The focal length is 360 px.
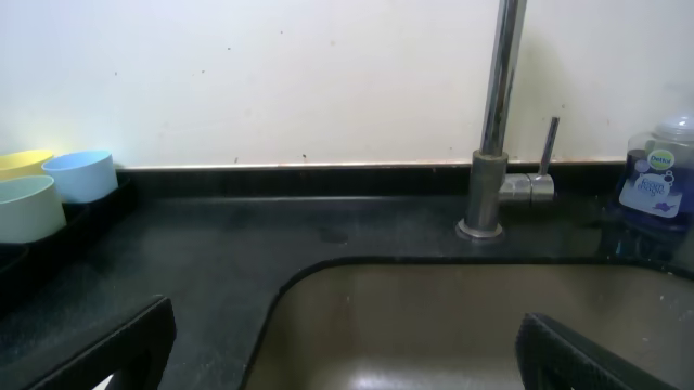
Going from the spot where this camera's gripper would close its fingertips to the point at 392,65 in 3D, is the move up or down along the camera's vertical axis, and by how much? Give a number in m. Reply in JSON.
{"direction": "up", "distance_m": 0.205}

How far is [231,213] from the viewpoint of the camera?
1.650 feet

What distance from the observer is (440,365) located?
17.29 inches

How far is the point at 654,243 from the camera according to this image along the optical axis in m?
0.400

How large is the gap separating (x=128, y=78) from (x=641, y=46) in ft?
2.177

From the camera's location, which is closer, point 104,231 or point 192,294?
point 192,294

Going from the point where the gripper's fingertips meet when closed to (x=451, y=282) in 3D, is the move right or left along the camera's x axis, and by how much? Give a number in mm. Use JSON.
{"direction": "right", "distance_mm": 120}

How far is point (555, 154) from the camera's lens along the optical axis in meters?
0.506

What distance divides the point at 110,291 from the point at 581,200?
1.953 feet

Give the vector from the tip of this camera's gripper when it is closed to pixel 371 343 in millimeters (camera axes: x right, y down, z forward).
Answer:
(32, 147, 344)

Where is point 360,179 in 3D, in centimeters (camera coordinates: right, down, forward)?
(2.2, -2.7, 50.9)

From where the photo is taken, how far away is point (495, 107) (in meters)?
0.370

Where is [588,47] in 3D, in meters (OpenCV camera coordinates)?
(0.306, -0.191, 0.443)

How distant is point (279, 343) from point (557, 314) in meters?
0.319

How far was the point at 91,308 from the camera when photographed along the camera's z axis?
348mm

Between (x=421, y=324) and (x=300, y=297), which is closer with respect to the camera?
(x=300, y=297)

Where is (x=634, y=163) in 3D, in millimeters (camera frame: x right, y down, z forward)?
(362, -44, 440)

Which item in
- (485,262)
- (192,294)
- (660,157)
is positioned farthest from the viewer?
(660,157)

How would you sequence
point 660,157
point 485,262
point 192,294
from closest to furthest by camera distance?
point 192,294 → point 485,262 → point 660,157

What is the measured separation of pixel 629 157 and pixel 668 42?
0.146 metres

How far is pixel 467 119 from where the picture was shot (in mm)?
480

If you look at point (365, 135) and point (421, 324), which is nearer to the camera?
point (421, 324)

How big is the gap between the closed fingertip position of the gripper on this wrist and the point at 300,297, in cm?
28.7

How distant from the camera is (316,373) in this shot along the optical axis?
40.8 cm

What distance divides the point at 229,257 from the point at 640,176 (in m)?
0.510

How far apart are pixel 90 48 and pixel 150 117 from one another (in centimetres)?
10.7

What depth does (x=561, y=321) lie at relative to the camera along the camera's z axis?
412mm
